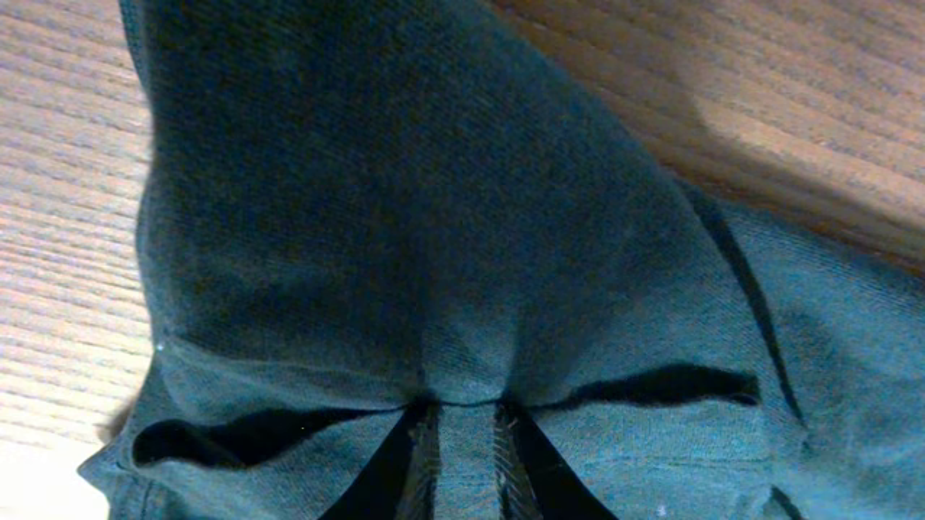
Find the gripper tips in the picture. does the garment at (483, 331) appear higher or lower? higher
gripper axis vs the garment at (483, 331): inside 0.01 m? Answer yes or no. no
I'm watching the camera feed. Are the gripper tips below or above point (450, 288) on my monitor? below
